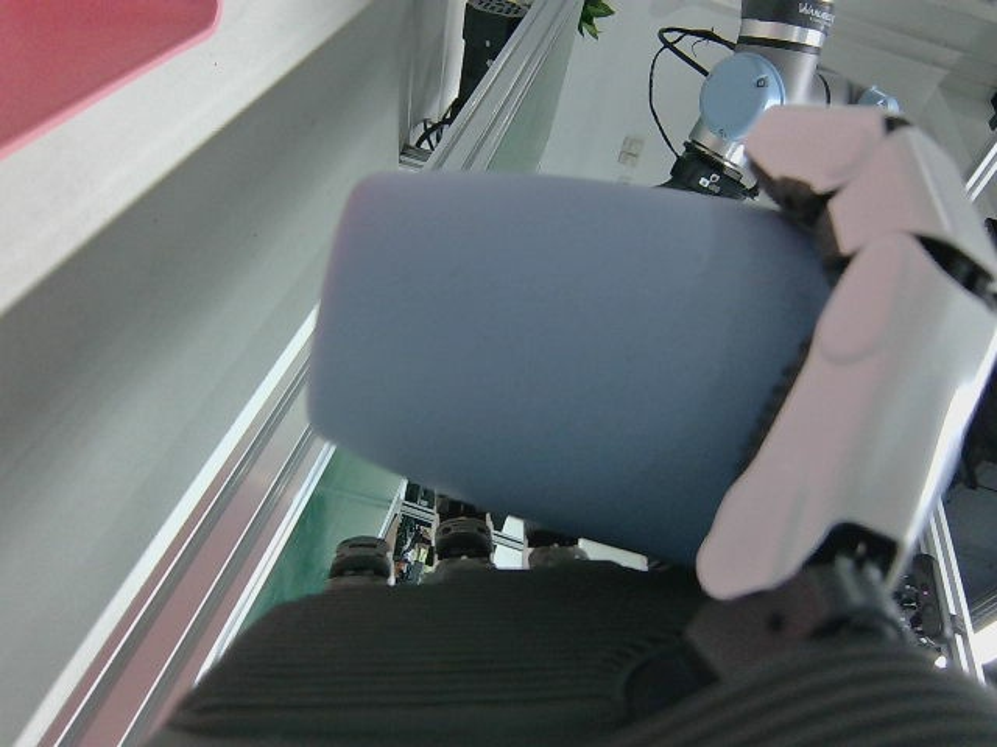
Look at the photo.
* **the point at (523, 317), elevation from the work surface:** 31 centimeters
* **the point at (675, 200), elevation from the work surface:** 33 centimeters
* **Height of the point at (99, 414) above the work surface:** 0 centimeters
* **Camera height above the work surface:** 32 centimeters
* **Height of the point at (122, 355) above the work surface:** 0 centimeters
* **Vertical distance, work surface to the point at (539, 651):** 33 centimeters
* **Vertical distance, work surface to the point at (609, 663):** 34 centimeters
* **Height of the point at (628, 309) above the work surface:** 33 centimeters
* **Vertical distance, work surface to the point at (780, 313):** 35 centimeters
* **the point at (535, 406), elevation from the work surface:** 32 centimeters
